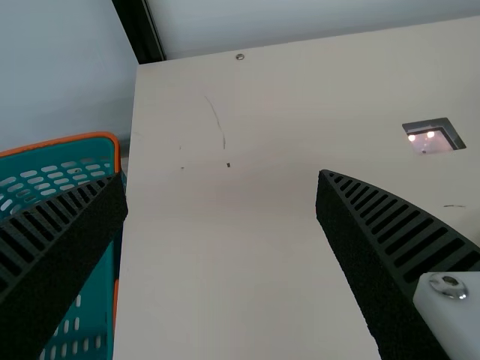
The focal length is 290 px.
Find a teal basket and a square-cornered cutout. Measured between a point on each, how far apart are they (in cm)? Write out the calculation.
Teal basket: pixel (35, 174), depth ≈ 49.5 cm
Square-cornered cutout: pixel (430, 136), depth ≈ 36.9 cm
Gap across the image ≈ 59.4 cm
Depth gap = 49.5 - 36.9 = 12.6 cm
Distance = √(gap across the image² + depth gap²) = √(59.4² + 12.6²) = 60.7 cm
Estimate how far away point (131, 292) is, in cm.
29.7
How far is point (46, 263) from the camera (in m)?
0.078
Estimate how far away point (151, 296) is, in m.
0.293
